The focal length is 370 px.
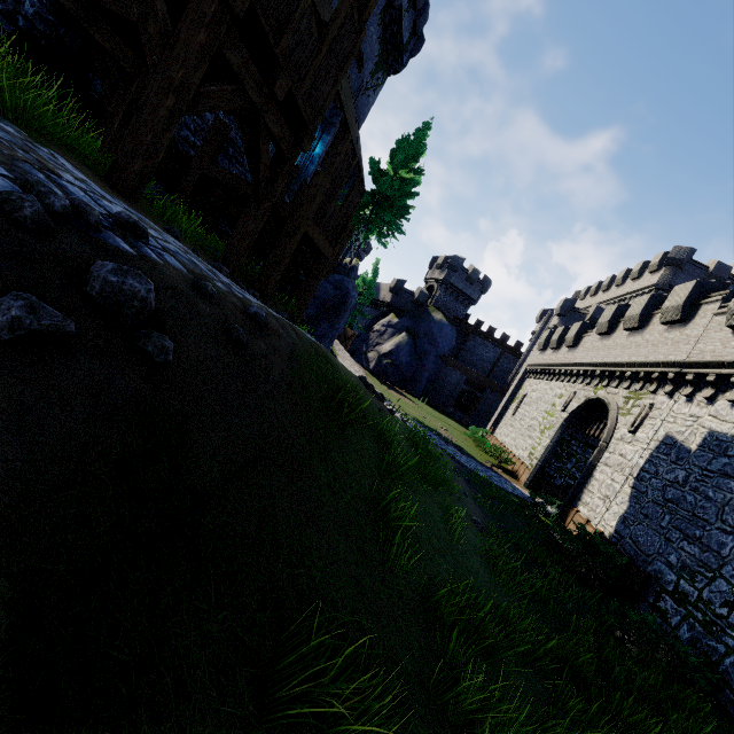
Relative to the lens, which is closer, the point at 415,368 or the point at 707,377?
the point at 707,377

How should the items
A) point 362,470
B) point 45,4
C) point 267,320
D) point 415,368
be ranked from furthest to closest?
point 415,368 > point 45,4 > point 362,470 > point 267,320

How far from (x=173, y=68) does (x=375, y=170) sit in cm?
2451

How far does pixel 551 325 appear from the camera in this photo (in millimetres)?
41656

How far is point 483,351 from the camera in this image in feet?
161

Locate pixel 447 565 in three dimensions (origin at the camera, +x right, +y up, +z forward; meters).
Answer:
(1.20, -2.94, 5.43)

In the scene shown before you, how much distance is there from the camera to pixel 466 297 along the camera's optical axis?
4716cm

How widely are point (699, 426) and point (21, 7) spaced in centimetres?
2136

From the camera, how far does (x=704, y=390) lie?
13320 mm

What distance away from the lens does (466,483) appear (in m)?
14.1

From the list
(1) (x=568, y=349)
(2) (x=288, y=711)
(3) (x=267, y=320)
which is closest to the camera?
(2) (x=288, y=711)

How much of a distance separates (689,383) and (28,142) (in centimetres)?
1869

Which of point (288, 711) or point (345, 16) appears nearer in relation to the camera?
point (288, 711)

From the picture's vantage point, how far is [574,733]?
392cm

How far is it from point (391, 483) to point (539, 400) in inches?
1024

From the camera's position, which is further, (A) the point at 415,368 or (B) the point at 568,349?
(A) the point at 415,368

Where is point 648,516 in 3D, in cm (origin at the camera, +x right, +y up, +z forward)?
(970, -516, 1265)

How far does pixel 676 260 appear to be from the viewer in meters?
32.1

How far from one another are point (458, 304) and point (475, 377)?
418 inches

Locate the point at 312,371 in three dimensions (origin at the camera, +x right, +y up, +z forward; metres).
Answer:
(-0.61, -0.04, 4.11)

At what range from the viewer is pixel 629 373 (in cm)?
1775

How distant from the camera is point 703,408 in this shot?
1292 cm

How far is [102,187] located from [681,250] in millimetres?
42192
